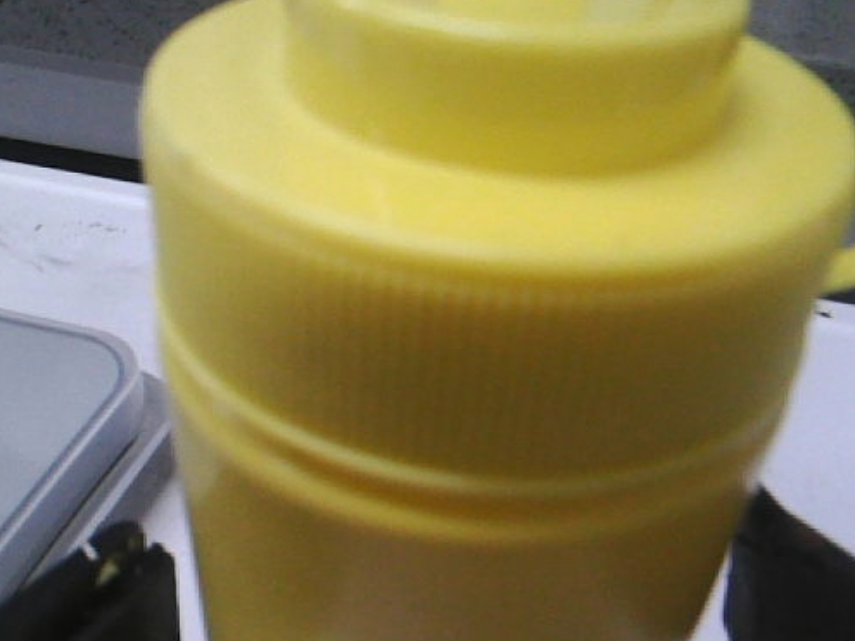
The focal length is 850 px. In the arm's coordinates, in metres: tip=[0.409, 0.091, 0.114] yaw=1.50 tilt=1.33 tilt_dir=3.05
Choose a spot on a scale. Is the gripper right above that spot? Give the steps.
Scale: at (25, 424)
Where the gripper would land: (450, 576)
Gap right in the picture ≈ -0.103 m
Gap up in the picture ≈ 0.089 m
Picture right, in the arm's axes = (cos(yaw), sin(yaw)) = (cos(1.50), sin(1.50)) = (0.071, 0.997)
Picture up, in the arm's axes = (-sin(yaw), cos(yaw)) = (-0.997, 0.071)
Move = gap right · picture right + gap up · picture up = -0.103 · (0.071, 0.997) + 0.089 · (-0.997, 0.071) = (-0.096, -0.096) m
Target = tip + move = (0.409, 0.091) + (-0.096, -0.096) = (0.313, -0.005) m
Distance to move = √((-0.096)² + (-0.096)²) = 0.136 m
Lined up (within 0.02 m)? 0.136 ≥ 0.02, so no
